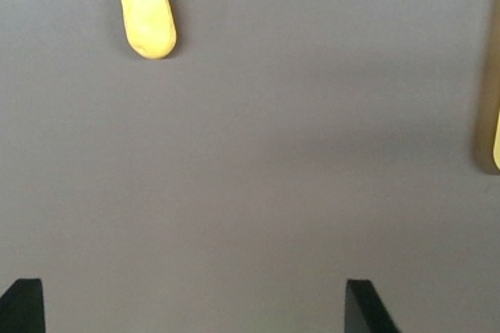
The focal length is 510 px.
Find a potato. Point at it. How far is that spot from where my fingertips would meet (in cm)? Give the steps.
Where the fingertips would meet: at (195, 314), depth ~ 16.4 cm
Potato: at (148, 17), depth ~ 53.4 cm
Forward = object depth - fingertip depth = 53.4 - 16.4 = 37.0 cm
Right of the fingertips ~ -7.2 cm
Down from the fingertips ~ -16.9 cm
Straight-line distance = sqrt(forward**2 + right**2 + down**2) = sqrt(37.0**2 + (-7.2)**2 + (-16.9)**2) = 41.3 cm
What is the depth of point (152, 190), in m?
0.650
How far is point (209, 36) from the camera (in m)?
0.611
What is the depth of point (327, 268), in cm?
67.4
